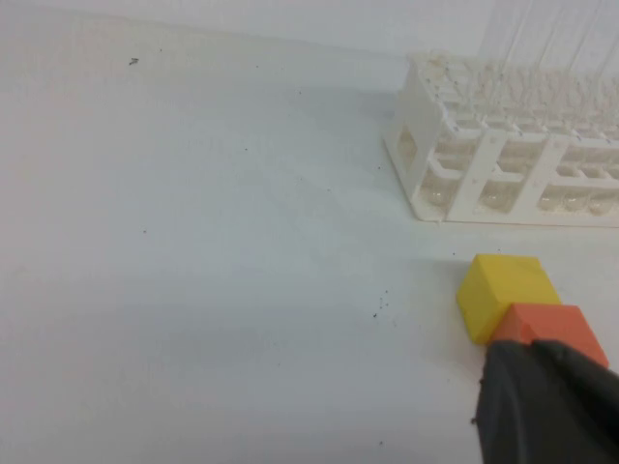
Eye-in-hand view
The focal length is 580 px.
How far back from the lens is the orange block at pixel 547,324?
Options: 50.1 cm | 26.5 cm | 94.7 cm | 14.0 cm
26.5 cm
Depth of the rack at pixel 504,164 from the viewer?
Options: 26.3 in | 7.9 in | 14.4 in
14.4 in
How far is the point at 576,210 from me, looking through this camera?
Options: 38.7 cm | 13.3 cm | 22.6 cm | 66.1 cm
38.7 cm
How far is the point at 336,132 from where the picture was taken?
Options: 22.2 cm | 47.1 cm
47.1 cm
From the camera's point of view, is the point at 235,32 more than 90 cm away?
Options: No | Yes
No
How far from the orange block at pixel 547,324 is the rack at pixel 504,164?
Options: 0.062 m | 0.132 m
0.132 m
